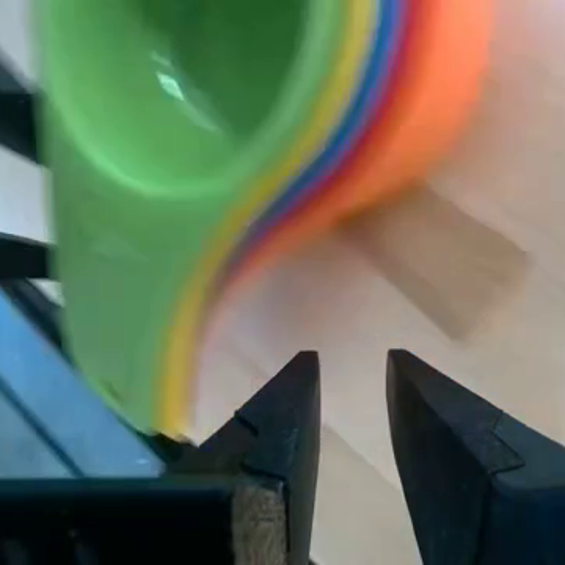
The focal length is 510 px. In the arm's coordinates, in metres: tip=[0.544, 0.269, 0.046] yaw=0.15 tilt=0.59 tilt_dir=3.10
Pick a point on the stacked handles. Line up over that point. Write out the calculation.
Stacked handles: pixel (182, 369)
Where the gripper would land: (427, 321)
Gap right in the image ≈ -0.035 m
Gap up in the image ≈ -0.001 m
Image right, in the arm's axes = (cos(yaw), sin(yaw)) = (cos(0.15), sin(0.15)) = (0.989, 0.149)
Image up, in the arm's axes = (-sin(yaw), cos(yaw)) = (-0.149, 0.989)
Move = gap right * image right + gap up * image up = -0.035 * (0.989, 0.149) + (-0.001) * (-0.149, 0.989) = (-0.034, -0.006) m
Target = tip + move = (0.544, 0.269) + (-0.034, -0.006) = (0.510, 0.263) m
Distance to move = sqrt((-0.034)^2 + (-0.006)^2) = 0.035 m
Lined up already (within 0.02 m)? 0.035 >= 0.02, so no
